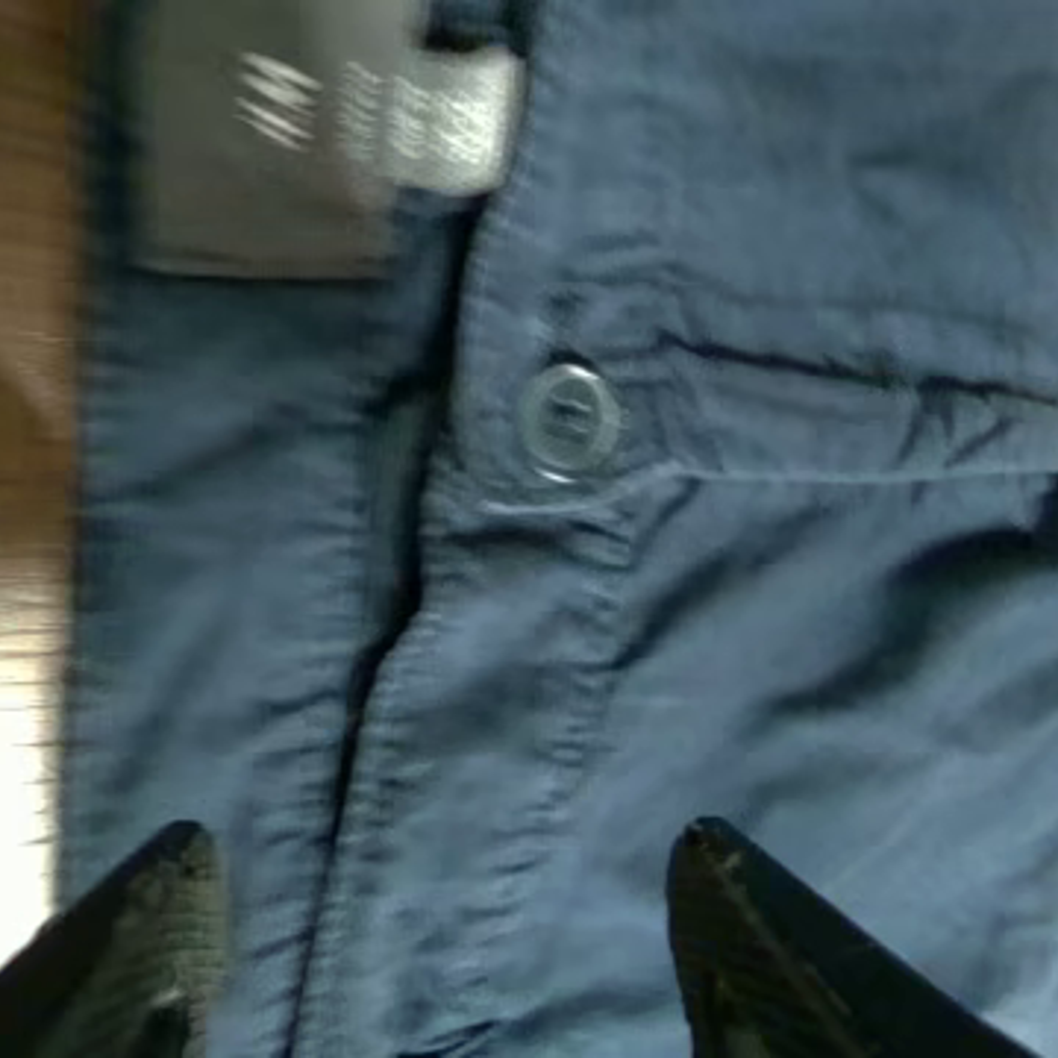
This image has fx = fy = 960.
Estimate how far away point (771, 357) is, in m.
0.18
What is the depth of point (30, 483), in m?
0.11
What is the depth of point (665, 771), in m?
0.18
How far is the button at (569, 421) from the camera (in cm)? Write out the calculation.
Physical size ≈ 1.8 cm
Endpoints: (544, 370), (593, 467)
Size in the image = √((593 - 544)² + (467 - 370)²) = 109 px
Distance from the camera = focal length · physical size / size in the image = 960 · 1.8 / 109 = 15.9 cm
